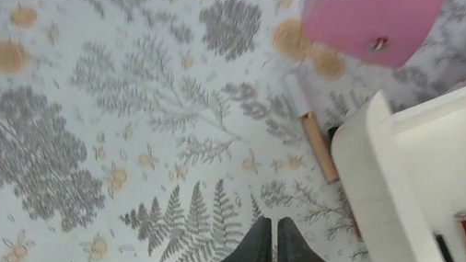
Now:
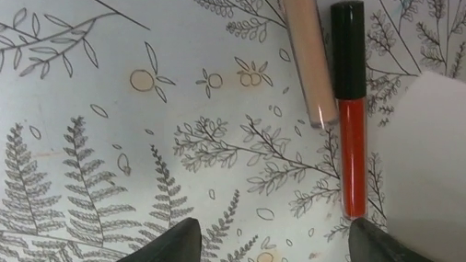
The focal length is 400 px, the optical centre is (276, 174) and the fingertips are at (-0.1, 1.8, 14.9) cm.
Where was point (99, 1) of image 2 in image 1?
[233, 135]
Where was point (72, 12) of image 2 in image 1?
[223, 139]
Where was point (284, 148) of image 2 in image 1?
[315, 198]
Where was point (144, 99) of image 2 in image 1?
[248, 172]
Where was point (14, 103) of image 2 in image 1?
[198, 173]
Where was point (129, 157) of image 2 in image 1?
[240, 198]
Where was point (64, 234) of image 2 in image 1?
[209, 236]
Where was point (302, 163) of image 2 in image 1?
[327, 207]
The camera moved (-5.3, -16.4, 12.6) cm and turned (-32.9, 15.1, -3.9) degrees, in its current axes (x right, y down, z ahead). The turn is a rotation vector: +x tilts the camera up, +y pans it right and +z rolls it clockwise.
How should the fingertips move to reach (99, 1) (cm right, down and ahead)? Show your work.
Match in image 1: (233, 135)
Lens distortion: small
Without the rotation = (233, 135) rotated by (32.9, -15.1, 3.9) degrees = (101, -170)
Parallax in y = -170 - 1 = -171 px
Pixels from centre = -170 - 174 = -344 px
Depth = (focal length * move down - pixels from centre * move ahead) / parallax = (400 * (-16.4) - (-344) * 12.6) / (-171) = (-6560 - (-4334.4)) / (-171) = -2225.6 / (-171) = 13.0 cm
Right of the camera = (x - centre x) * depth / focal length = (99 - 276) * 13.0 / 400 = -5.8 cm
Down from the camera = (y - centre y) * depth / focal length = (1 - 174) * 13.0 / 400 = -5.6 cm
From the fingertips = (right, down, depth) - fingertips = (-5.8, -5.6, 13.0) - (-0.1, 1.8, 14.9) = (-5.7, -7.4, -1.9) cm
Between the fingers? no
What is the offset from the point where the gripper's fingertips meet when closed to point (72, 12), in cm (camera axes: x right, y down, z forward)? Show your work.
Match in image 1: (223, 139)
Lens distortion: small
Without the rotation = (223, 139) rotated by (32.9, -15.1, 3.9) degrees = (87, -166)
Parallax in y = -166 - 12 = -178 px
Pixels from centre = -166 - 174 = -340 px
Depth = (focal length * move down - pixels from centre * move ahead) / parallax = (400 * (-16.4) - (-340) * 12.6) / (-178) = (-6560 - (-4284)) / (-178) = -2276 / (-178) = 12.8 cm
Right of the camera = (x - centre x) * depth / focal length = (72 - 276) * 12.8 / 400 = -6.5 cm
Down from the camera = (y - centre y) * depth / focal length = (12 - 174) * 12.8 / 400 = -5.2 cm
From the fingertips = (right, down, depth) - fingertips = (-6.5, -5.2, 12.8) - (-0.1, 1.8, 14.9) = (-6.4, -7.0, -2.1) cm
Between the fingers? no
